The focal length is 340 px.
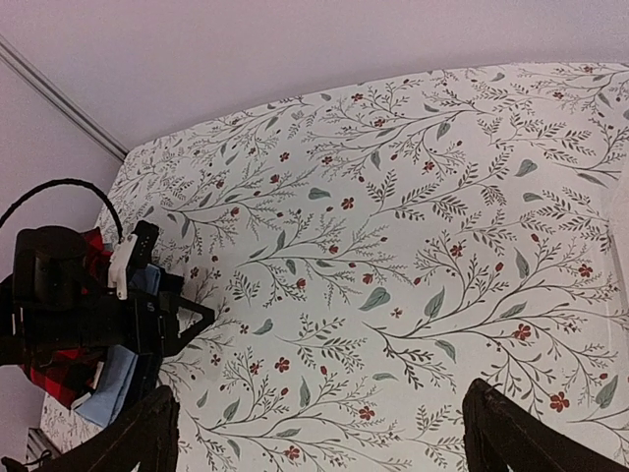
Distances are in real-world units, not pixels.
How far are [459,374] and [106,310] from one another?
1.144 feet

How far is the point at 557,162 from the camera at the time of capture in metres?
0.309

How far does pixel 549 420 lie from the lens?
8.27 inches

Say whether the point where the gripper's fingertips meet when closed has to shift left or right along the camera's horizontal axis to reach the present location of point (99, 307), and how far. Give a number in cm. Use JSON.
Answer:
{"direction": "left", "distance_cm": 22.1}

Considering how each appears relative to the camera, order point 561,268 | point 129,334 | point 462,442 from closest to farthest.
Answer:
1. point 462,442
2. point 561,268
3. point 129,334

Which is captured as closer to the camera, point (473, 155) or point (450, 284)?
point (450, 284)

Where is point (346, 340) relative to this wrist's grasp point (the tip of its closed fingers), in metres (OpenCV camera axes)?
(0.029, 0.055, 0.232)

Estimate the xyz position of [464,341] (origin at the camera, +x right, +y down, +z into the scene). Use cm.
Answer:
(13.6, 9.9, 27.7)

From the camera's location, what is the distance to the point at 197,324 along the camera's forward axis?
0.349 meters

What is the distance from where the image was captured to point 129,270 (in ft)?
1.069

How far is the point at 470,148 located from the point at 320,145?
0.675ft

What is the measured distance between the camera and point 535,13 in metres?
0.325

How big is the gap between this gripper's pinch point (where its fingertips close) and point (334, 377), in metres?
0.237

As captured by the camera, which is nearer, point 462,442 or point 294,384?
point 462,442

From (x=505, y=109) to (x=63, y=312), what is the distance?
1.820 feet

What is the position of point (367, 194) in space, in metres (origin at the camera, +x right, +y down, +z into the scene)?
(0.061, -0.048, 0.396)

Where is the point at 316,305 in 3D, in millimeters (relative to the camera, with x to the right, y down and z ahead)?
(1, 76, 356)

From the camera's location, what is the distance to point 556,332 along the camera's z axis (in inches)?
9.51

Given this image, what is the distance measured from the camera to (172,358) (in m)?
0.401

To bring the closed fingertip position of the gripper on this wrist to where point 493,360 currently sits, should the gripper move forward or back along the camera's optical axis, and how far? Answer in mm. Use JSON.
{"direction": "forward", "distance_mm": 164}

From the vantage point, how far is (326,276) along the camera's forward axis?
14.47 inches

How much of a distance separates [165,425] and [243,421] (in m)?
0.285

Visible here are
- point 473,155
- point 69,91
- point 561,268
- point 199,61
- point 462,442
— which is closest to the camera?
point 462,442

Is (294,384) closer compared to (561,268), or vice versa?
(561,268)

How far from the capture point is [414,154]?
394 mm

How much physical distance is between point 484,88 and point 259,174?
350 mm

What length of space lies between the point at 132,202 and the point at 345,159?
0.463m
